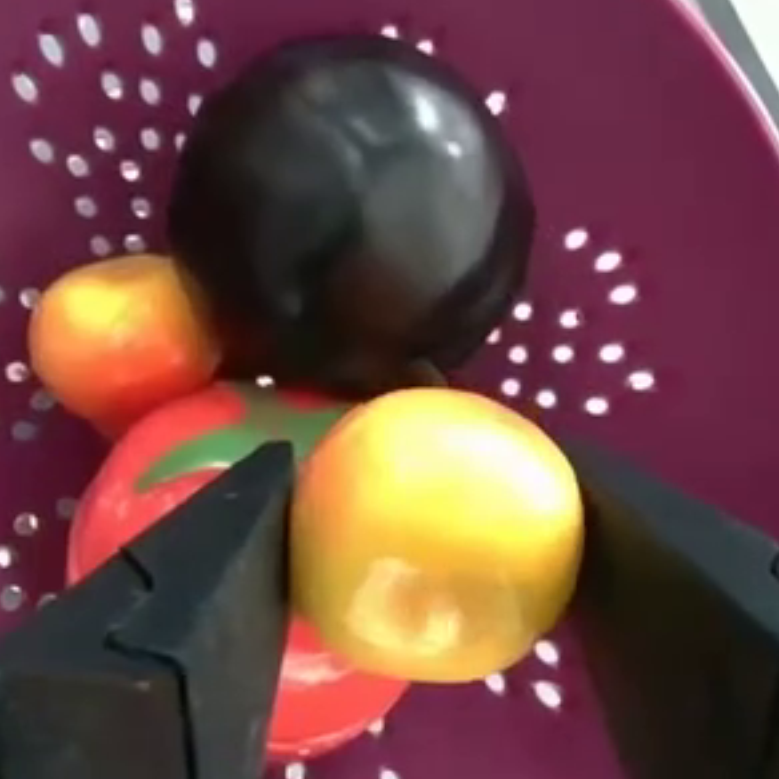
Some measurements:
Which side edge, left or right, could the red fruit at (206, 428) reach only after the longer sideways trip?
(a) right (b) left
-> a
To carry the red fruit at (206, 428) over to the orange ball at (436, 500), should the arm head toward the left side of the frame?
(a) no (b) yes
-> a
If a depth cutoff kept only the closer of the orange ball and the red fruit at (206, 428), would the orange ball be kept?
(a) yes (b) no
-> a
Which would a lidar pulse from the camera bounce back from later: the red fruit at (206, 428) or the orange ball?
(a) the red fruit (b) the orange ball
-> a
